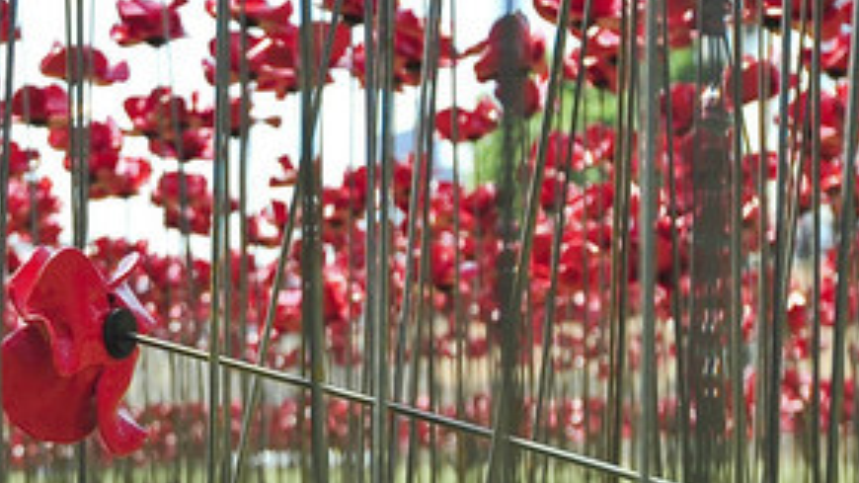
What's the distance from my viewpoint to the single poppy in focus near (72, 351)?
120 cm
